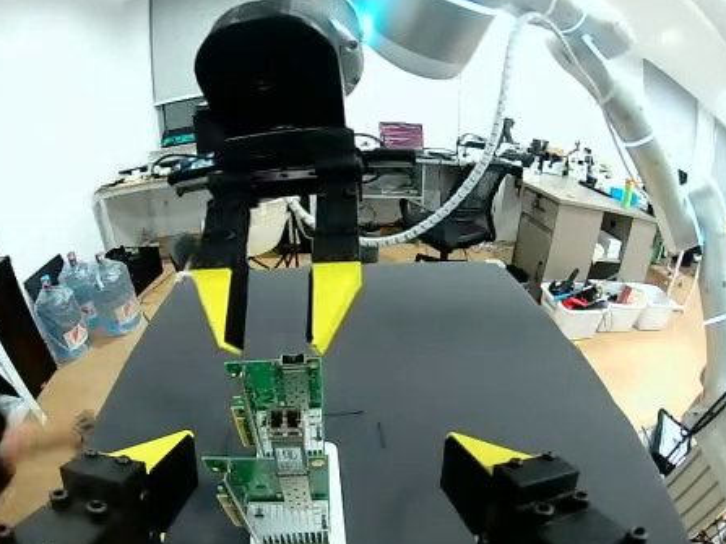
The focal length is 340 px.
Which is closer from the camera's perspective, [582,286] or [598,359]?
[598,359]

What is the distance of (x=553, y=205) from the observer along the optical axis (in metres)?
1.703

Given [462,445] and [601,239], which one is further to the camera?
[601,239]

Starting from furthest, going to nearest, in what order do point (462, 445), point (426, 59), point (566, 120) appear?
1. point (566, 120)
2. point (426, 59)
3. point (462, 445)

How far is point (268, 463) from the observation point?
0.472 feet

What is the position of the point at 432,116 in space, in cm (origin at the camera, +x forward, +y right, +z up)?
(275.4, 64.1, 137.5)

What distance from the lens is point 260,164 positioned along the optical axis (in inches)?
6.75

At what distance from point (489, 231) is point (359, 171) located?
6.581 feet

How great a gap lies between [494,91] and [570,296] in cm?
197.0

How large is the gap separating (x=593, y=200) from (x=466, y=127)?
54.43 inches

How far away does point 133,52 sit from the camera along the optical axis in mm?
2150

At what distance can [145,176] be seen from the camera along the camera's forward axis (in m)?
2.202

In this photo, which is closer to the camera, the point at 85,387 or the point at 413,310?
the point at 413,310

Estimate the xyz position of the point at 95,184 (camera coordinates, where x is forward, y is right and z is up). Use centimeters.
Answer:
(201.2, -204.6, 77.2)

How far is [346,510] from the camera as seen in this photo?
0.246 meters

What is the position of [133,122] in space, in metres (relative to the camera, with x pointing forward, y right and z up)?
(2.395, -2.004, 1.454)

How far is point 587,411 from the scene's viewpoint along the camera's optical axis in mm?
344

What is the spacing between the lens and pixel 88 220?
198.2 cm

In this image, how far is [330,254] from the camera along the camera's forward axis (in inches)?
6.32

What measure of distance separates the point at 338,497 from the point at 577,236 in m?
2.010

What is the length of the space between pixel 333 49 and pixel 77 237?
8.828ft

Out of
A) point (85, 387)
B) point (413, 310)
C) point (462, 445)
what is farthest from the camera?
point (85, 387)

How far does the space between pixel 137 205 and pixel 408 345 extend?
10.399 feet
